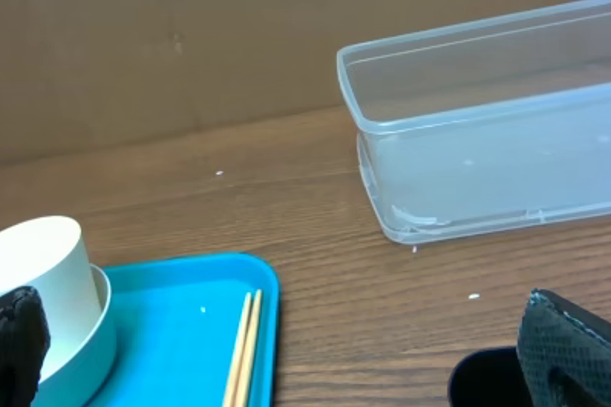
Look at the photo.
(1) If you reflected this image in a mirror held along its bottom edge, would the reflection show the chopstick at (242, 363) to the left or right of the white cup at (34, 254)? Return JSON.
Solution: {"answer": "right"}
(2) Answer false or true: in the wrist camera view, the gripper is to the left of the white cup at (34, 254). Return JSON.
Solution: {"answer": "false"}
